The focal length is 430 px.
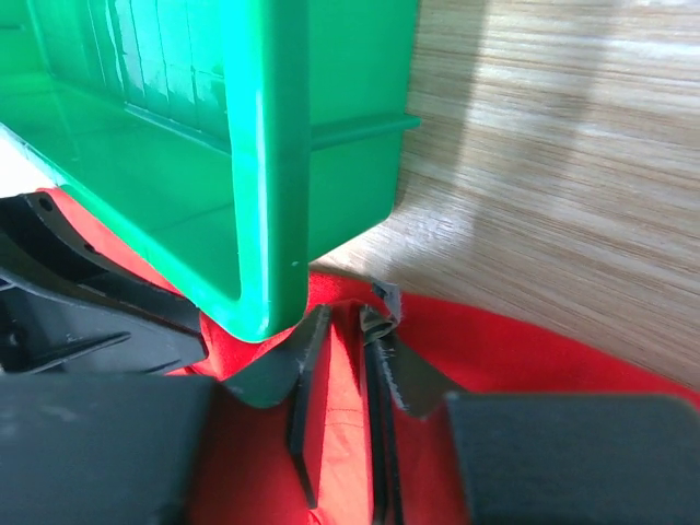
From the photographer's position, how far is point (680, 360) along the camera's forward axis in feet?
0.311

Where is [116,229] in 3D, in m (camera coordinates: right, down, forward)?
(-0.079, -0.011, 0.143)

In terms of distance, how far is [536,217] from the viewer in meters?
0.107

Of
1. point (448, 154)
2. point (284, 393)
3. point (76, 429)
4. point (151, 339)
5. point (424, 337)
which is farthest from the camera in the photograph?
point (151, 339)

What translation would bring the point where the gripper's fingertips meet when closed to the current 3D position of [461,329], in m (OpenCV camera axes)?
(0.036, 0.003, -0.018)

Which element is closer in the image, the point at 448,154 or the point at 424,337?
the point at 448,154

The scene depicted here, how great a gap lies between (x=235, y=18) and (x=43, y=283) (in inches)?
6.76

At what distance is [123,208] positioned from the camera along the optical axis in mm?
142

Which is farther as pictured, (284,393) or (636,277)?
(636,277)

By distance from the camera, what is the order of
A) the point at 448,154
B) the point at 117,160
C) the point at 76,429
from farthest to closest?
the point at 117,160, the point at 448,154, the point at 76,429

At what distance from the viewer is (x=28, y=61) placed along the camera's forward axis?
1.041 feet

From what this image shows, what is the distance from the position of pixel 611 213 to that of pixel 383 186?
0.058 meters

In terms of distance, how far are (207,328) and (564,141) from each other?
0.195 meters

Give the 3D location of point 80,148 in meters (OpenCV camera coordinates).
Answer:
(-0.121, -0.051, 0.190)

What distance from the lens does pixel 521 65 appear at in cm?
9.7

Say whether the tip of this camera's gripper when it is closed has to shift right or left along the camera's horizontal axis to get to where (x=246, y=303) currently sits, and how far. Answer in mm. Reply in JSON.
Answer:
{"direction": "left", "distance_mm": 21}

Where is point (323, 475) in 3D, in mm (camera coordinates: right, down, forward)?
(-14, 107, 214)

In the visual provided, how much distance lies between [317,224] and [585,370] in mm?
76

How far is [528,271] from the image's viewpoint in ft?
0.370

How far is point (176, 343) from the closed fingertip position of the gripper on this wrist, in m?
0.100

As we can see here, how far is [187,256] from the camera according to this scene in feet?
0.388

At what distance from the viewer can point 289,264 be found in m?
0.087

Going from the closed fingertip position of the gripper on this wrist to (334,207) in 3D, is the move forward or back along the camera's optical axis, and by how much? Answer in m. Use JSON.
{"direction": "back", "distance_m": 0.043}

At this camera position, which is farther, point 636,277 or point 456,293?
point 456,293

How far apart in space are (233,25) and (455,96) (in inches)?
2.53

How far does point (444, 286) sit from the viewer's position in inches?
5.28

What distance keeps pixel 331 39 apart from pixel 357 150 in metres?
0.026
